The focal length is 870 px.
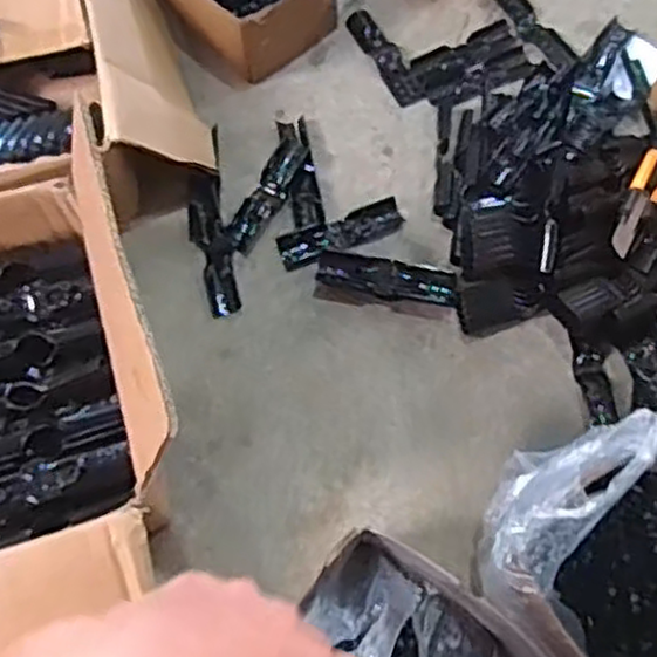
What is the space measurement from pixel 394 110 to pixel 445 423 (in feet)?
1.150

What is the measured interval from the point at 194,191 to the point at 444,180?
0.254m

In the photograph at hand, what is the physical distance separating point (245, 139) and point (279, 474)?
13.72 inches

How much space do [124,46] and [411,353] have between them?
409mm

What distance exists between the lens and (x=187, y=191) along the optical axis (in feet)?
2.960

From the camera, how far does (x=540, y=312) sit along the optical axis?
32.90 inches

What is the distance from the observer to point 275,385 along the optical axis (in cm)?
83.4

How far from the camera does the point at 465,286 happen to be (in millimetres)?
828

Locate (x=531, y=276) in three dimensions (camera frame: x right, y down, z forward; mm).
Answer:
(195, -50, 814)

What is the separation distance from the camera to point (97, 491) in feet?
2.200

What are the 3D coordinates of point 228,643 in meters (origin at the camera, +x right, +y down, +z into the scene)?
(-0.037, 0.122, 0.349)

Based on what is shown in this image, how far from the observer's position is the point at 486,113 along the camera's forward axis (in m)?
0.901

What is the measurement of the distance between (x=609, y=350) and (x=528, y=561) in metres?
0.252

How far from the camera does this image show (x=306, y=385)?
2.728 feet

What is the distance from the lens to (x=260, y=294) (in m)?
0.862

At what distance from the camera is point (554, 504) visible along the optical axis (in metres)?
0.677

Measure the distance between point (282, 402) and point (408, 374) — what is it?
0.396 feet

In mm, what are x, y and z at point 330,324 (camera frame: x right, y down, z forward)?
(5, -5, 850)
